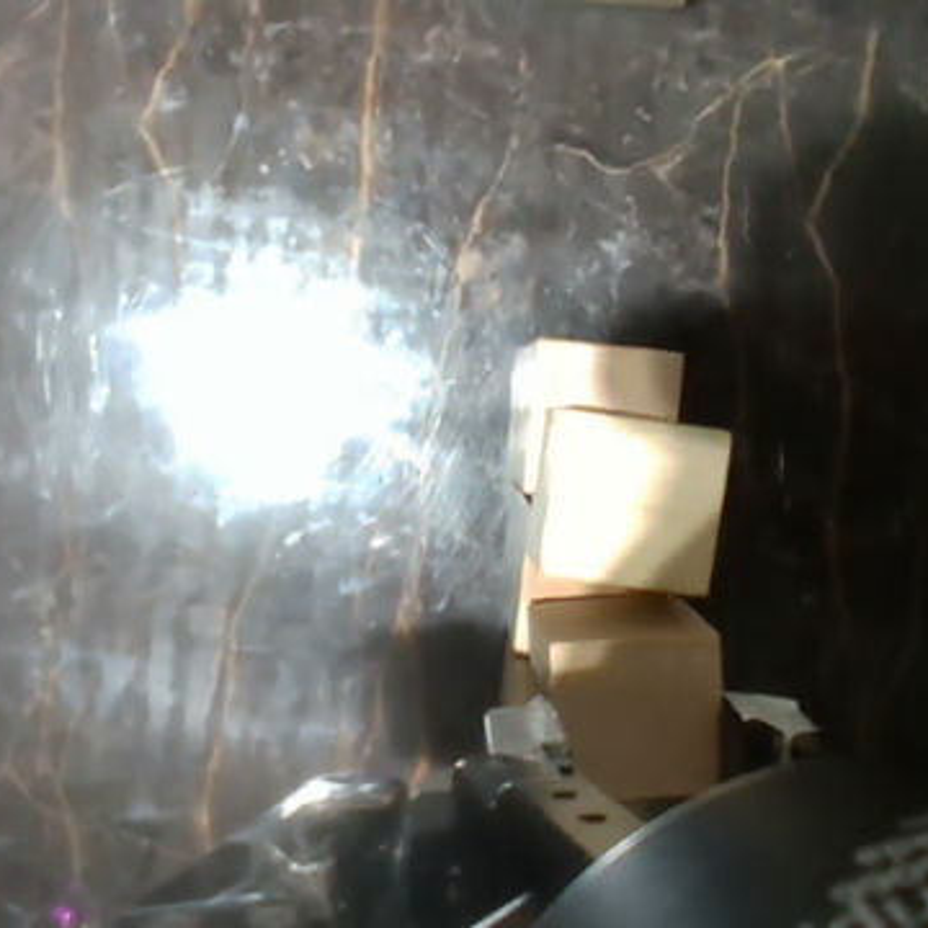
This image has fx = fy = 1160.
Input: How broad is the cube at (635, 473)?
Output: 31 millimetres
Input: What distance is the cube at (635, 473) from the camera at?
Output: 201 millimetres
